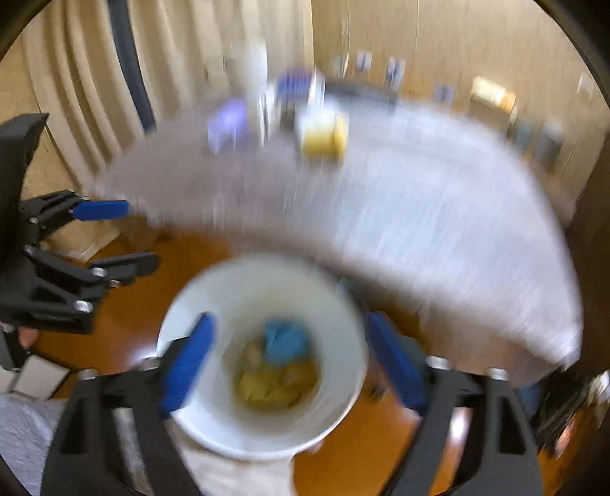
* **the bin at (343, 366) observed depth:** 11.7 inches.
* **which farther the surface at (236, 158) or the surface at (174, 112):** The surface at (174, 112).
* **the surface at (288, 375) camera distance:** 16.6 inches.
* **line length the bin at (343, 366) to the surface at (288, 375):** 6.6 inches.
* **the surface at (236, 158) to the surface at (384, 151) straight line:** 6.8 inches.
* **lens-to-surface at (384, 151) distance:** 9.3 inches.
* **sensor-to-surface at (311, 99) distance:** 9.8 inches.
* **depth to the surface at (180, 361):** 3.0 inches.
